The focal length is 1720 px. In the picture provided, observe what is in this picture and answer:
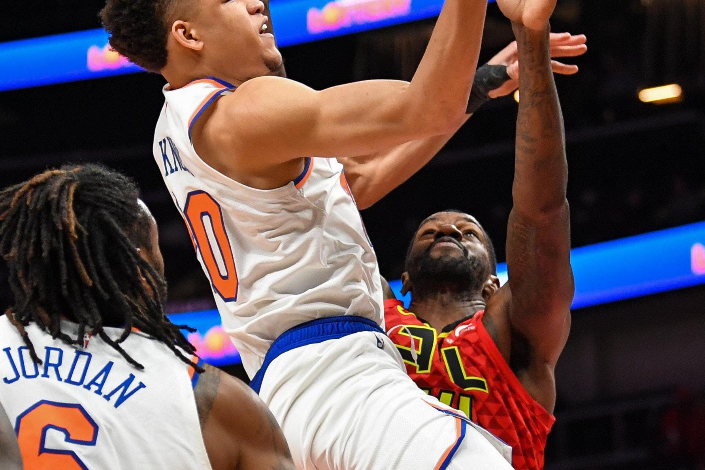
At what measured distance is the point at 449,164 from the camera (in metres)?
21.4

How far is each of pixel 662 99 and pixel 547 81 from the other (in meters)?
17.1

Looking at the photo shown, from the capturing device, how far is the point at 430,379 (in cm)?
427

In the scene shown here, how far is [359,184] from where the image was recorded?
15.2ft

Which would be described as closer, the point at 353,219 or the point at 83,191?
the point at 83,191

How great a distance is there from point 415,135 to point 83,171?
776 mm

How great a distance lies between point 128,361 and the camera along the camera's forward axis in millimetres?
2830

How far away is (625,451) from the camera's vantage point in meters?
19.7

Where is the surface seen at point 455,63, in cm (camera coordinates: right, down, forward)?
(21, -34, 344)

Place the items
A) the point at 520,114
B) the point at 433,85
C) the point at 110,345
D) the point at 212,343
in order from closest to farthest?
the point at 110,345 → the point at 433,85 → the point at 520,114 → the point at 212,343

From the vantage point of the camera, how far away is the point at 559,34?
4.44 meters

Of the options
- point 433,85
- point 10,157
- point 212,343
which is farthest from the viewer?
point 10,157

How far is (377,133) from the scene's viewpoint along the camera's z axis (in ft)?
11.4

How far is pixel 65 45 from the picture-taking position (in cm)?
2234

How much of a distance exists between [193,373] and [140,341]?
0.10 m

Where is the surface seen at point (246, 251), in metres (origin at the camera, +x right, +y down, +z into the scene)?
(-0.23, 0.04, 3.86)

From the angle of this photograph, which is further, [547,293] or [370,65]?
[370,65]

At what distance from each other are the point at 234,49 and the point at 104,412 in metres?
1.36

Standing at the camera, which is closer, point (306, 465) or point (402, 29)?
point (306, 465)

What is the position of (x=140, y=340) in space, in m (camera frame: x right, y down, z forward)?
(-0.35, 0.18, 2.90)

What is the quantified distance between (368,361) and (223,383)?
0.88 metres

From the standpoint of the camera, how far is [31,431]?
2.76 metres

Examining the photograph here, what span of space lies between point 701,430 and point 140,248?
632 inches
